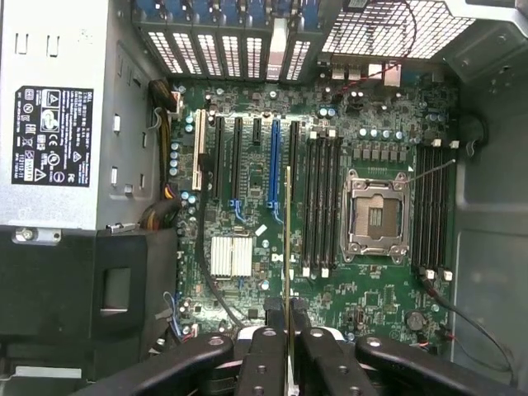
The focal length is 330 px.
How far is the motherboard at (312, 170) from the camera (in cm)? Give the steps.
True size ≈ 24.8 cm
Opposite edges: (307, 304), (316, 82)
Size in the image = √((316 − 307)² + (304 − 82)²) = 222 px
Distance = focal length × true size / size in the image = 330 × 24.8 / 222 = 36.9 cm
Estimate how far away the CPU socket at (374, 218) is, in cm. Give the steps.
True size ≈ 8.2 cm
Opposite edges: (373, 254), (376, 180)
Size in the image = √((376 − 373)² + (254 − 180)²) = 74 px
Distance = focal length × true size / size in the image = 330 × 8.2 / 74 = 36.6 cm
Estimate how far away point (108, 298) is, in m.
0.223
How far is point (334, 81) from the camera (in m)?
0.355
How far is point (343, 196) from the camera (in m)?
0.361
